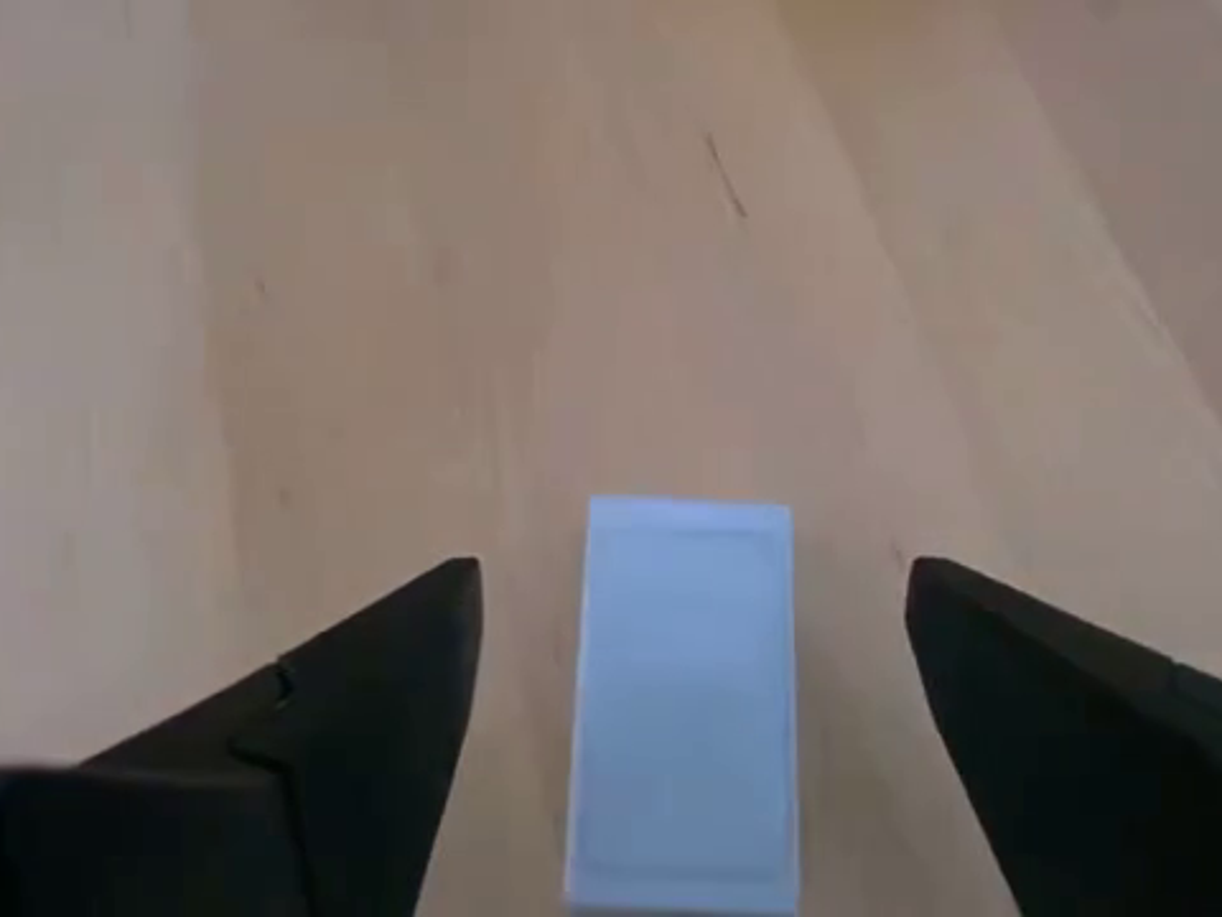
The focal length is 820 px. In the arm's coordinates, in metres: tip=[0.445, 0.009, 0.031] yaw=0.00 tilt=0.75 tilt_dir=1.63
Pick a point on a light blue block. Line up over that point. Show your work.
Light blue block: at (686, 826)
Spot straight below the gripper: (703, 626)
Error right in the image ≈ -0.003 m
Error up in the image ≈ -0.029 m
Image right, in the arm's axes = (cos(yaw), sin(yaw)) = (cos(0.00), sin(0.00)) = (1.000, 0.000)
Image up, in the arm's axes = (-sin(yaw), cos(yaw)) = (0.000, 1.000)
Move = error right × image right + error up × image up = -0.003 × (1.000, 0.000) + (-0.029) × (0.000, 1.000) = (-0.003, -0.029) m
Goal = tip + move = (0.445, 0.009) + (-0.003, -0.029) = (0.442, -0.020) m
Length of the move = √((-0.003)² + (-0.029)²) = 0.029 m
Lined up already (within 0.02 m)? 0.029 ≥ 0.02, so no
